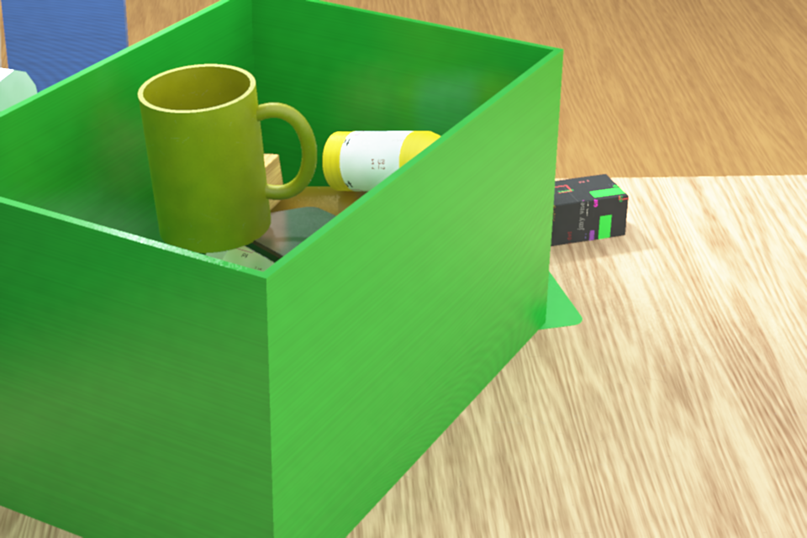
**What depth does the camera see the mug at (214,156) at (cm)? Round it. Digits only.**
105

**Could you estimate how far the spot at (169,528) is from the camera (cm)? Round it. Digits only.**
95

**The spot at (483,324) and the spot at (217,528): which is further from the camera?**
spot at (483,324)

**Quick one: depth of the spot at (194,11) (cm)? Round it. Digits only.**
408

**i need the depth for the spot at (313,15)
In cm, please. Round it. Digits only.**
120

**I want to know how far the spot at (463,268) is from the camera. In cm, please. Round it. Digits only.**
106

